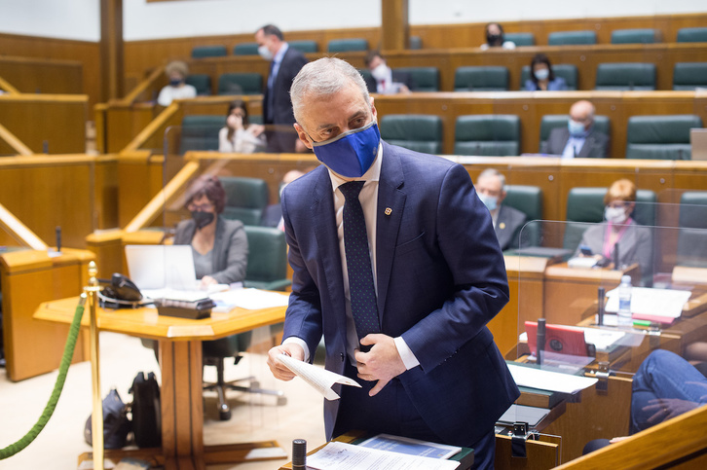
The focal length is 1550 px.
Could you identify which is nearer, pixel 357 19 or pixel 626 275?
pixel 626 275

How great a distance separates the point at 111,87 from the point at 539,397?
17.4 metres

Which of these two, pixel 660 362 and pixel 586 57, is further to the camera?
pixel 586 57

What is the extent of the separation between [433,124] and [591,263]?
6657 mm

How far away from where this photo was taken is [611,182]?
866cm

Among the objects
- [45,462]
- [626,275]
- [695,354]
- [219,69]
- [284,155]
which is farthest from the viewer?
[219,69]

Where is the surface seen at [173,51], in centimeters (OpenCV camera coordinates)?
(-271, -278, 2341)

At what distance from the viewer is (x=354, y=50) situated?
18.9 meters

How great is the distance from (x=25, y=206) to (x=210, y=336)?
6501mm

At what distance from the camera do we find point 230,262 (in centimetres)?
761

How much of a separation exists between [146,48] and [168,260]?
1782cm

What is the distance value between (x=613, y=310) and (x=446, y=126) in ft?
24.4

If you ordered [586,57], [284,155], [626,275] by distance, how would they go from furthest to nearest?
[586,57], [284,155], [626,275]

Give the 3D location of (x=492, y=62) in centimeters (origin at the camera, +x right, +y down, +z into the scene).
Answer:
(124, -154, 1383)

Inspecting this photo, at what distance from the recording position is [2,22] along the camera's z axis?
2108 centimetres

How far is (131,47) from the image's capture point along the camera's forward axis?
79.0ft

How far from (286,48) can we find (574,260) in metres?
6.87

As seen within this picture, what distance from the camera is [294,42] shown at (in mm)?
20031

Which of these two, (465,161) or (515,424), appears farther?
(465,161)

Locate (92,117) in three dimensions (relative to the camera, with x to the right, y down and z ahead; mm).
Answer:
(-3892, -1754, 23094)

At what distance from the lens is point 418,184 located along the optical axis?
2840 mm

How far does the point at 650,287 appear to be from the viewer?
14.5ft

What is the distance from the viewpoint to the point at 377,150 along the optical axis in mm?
2863
